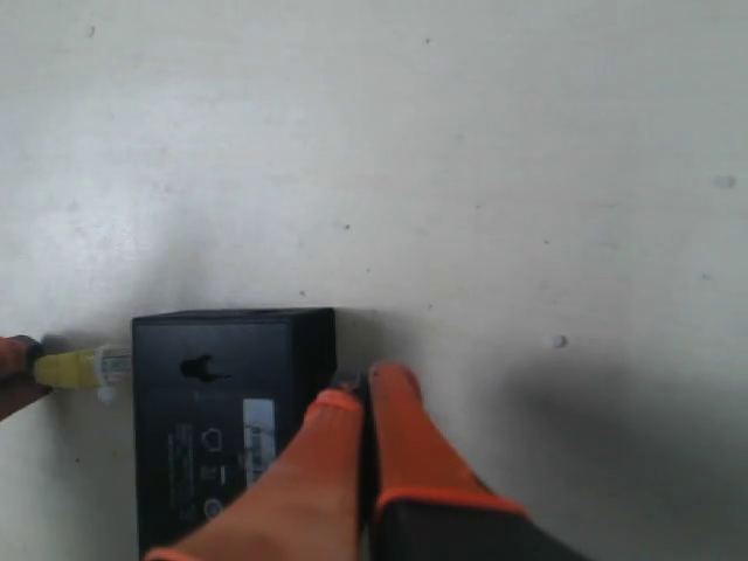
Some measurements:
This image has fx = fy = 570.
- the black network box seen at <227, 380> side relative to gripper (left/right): left
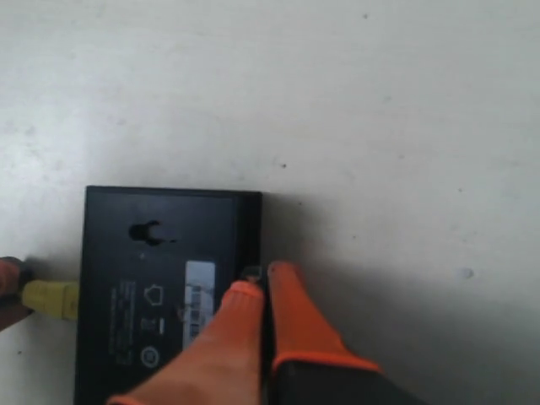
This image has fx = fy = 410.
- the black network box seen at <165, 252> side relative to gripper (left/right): left
